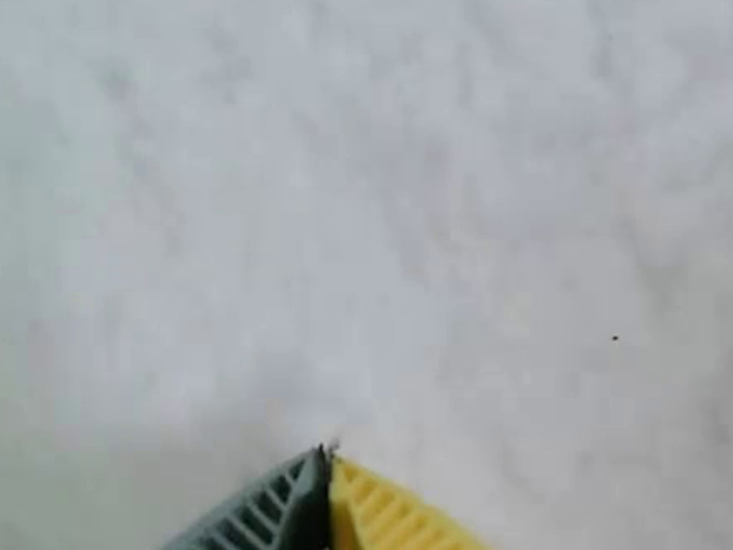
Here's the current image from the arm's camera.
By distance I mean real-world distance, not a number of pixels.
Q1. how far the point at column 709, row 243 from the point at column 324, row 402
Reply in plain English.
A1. Close to 0.079 metres.

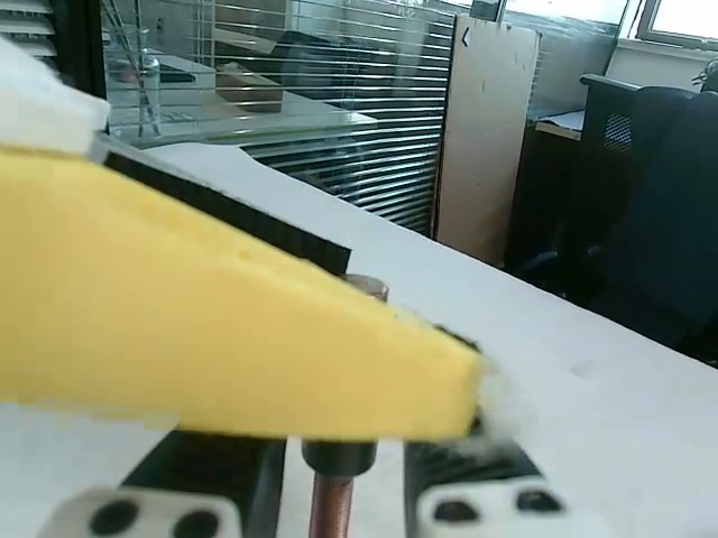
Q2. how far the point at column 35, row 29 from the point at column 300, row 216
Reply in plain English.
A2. Close to 0.400 metres.

